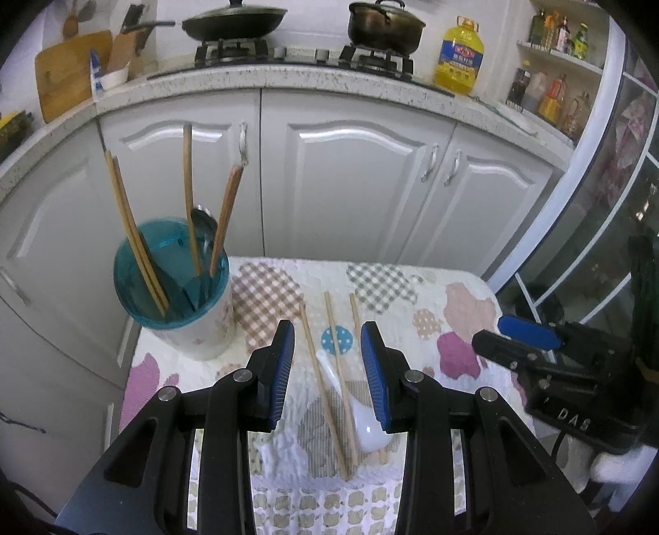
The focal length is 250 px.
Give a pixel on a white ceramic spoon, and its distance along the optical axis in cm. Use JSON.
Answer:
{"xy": [363, 424], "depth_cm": 24.7}

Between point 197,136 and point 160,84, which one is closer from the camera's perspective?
point 160,84

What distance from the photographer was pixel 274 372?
0.276 feet

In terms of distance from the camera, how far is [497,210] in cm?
68.1

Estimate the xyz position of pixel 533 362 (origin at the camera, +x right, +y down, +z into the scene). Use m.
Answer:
(0.118, 0.053, 0.100)

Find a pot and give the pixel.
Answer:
[385, 27]

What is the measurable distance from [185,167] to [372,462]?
376mm

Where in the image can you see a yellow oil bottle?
(459, 57)

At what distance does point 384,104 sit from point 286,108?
0.21 metres

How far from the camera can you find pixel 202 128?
45.9cm

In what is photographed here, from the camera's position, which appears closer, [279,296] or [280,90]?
[279,296]

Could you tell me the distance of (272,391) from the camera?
76 millimetres

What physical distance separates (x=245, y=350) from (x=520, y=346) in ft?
0.95

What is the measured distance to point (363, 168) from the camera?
579 millimetres

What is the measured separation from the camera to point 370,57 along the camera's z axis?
56.2 centimetres

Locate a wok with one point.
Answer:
(234, 22)

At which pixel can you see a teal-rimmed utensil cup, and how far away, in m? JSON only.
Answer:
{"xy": [188, 329], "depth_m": 0.199}

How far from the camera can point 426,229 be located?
0.75 metres

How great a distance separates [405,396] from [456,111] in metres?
0.59

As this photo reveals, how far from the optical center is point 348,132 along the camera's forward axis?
50.3 cm

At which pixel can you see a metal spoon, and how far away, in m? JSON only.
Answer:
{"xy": [204, 224], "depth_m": 0.229}

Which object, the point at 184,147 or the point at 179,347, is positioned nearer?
the point at 184,147

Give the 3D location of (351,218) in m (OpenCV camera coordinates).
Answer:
(0.072, -0.142, 0.703)
